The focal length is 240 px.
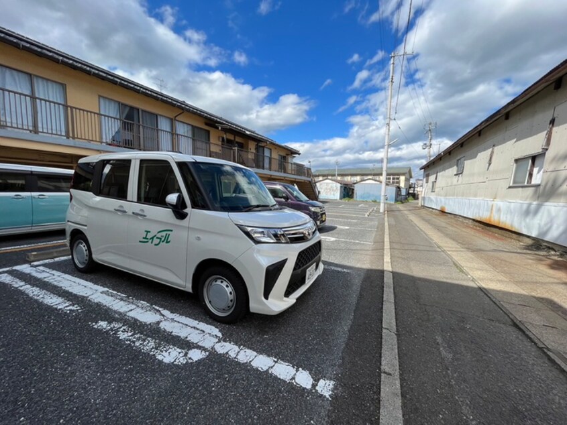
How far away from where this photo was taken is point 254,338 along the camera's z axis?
2.36 meters

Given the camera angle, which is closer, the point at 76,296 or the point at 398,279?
the point at 76,296

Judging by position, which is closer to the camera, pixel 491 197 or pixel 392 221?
pixel 491 197

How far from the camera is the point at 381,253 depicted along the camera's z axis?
5894 millimetres

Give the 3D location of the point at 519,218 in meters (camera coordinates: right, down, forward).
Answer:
(6.95, 0.19, 7.06)

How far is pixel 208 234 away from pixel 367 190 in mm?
43857

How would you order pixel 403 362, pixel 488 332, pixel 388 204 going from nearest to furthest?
pixel 403 362 → pixel 488 332 → pixel 388 204

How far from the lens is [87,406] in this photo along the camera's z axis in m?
1.58

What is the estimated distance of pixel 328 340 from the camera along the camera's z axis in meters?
2.40

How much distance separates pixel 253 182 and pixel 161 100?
998cm

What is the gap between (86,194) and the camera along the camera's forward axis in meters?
3.53

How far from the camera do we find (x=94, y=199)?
11.1ft

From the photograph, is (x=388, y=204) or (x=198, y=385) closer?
(x=198, y=385)

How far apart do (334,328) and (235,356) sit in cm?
110

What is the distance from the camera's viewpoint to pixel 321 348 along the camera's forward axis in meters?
2.26

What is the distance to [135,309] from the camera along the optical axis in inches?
109

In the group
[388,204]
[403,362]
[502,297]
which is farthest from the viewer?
[388,204]

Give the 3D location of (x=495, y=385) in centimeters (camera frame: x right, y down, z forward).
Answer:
(167, 137, 188)

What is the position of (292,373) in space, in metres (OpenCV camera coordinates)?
(0.08, 1.31, 1.94)

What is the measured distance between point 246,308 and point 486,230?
411 inches

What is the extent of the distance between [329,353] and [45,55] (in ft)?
36.1

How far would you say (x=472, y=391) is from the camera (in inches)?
71.6

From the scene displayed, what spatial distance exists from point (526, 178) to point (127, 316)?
10.5 meters
